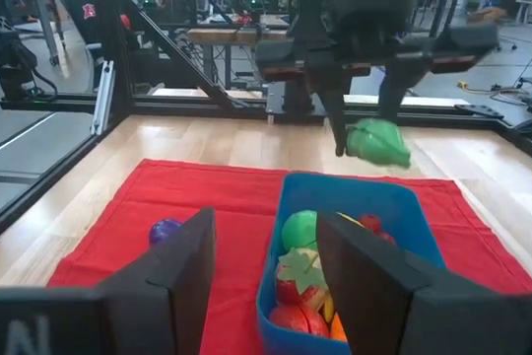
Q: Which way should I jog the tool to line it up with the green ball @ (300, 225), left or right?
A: right
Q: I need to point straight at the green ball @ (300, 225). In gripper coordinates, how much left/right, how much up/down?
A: right: 5.5 cm, down: 9.2 cm
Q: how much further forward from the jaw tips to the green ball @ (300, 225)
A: about 16.5 cm
